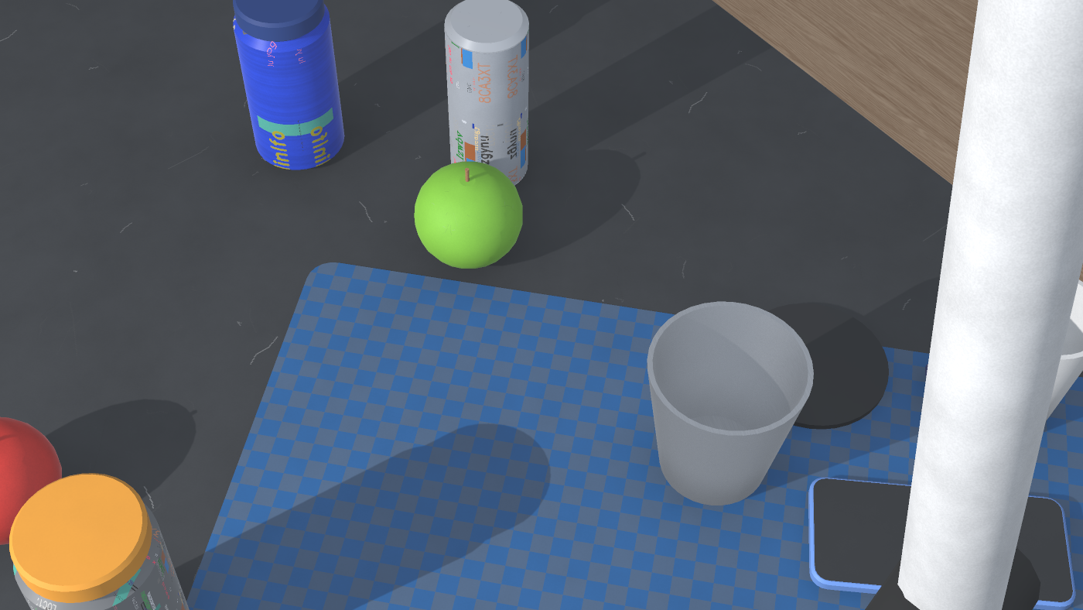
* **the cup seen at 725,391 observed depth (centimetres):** 88.9
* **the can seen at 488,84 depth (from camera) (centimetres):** 94.1
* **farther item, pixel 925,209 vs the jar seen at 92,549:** pixel 925,209
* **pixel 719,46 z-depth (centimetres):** 112.0
